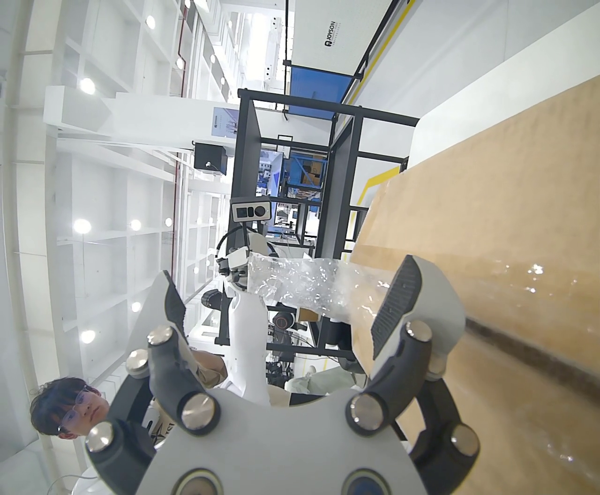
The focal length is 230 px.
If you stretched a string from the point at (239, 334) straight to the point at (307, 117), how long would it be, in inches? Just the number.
150.0
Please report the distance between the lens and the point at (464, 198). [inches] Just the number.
5.7
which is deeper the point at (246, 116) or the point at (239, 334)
point at (246, 116)
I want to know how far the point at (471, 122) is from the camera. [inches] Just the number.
14.0
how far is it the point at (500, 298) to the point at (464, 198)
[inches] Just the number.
2.8
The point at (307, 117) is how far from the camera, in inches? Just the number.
139.8
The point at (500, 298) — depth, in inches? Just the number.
4.1
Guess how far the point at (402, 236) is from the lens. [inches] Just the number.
8.3
